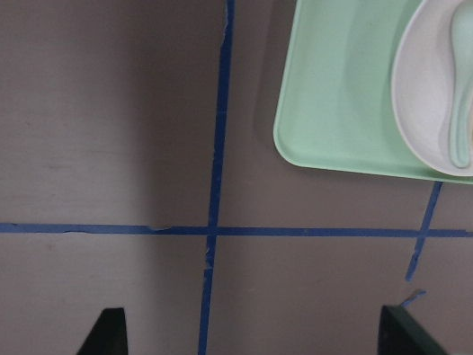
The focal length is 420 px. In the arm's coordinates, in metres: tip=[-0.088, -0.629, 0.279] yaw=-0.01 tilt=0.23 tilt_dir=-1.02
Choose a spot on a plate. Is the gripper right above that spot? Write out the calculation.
Plate: pixel (423, 71)
Spot straight below the gripper: (205, 149)
Offset right in the picture ≈ 0.207 m
Offset up in the picture ≈ 0.064 m
Picture right, in the arm's axes = (cos(yaw), sin(yaw)) = (cos(-0.01), sin(-0.01)) = (1.000, -0.010)
Picture up, in the arm's axes = (-sin(yaw), cos(yaw)) = (0.010, 1.000)
Move = offset right * picture right + offset up * picture up = 0.207 * (1.000, -0.010) + 0.064 * (0.010, 1.000) = (0.208, 0.062) m
New position = tip + move = (-0.088, -0.629) + (0.208, 0.062) = (0.120, -0.567) m
Length of the move = sqrt(0.208^2 + 0.062^2) = 0.217 m
Lined up (within 0.02 m)? 0.217 >= 0.02, so no
